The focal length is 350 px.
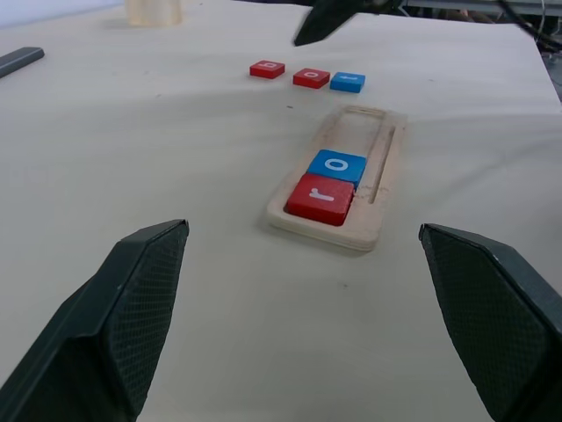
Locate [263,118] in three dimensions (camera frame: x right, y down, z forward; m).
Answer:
(-0.014, -0.076, 0.277)

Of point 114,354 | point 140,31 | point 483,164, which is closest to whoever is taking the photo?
point 114,354

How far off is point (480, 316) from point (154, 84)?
0.341 meters

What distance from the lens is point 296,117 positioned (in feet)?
0.922

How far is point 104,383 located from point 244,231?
0.372 ft

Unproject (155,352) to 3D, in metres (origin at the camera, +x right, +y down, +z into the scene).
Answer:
(-0.028, 0.031, 0.076)

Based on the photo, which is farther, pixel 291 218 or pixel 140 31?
pixel 140 31

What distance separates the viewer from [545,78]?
0.368 metres

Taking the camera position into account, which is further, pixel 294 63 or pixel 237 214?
pixel 294 63

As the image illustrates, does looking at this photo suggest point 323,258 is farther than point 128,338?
Yes

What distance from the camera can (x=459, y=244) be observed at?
82 mm

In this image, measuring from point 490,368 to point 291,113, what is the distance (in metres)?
0.246

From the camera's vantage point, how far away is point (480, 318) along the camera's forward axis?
0.073 metres

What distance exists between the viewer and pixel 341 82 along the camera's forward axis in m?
0.329

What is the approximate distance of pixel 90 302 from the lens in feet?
0.197

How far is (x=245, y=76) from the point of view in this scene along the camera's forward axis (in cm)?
35.9

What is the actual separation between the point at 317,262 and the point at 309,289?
0.057 ft

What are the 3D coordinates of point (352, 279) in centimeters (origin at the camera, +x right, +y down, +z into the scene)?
(3.0, 2.8, 14.8)

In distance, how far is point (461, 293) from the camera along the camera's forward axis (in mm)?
81

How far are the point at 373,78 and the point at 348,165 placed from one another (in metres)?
0.207

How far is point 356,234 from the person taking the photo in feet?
0.510

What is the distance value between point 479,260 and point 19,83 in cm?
41.7

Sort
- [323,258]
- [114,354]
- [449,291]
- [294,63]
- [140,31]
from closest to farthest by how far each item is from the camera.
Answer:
[114,354] < [449,291] < [323,258] < [294,63] < [140,31]
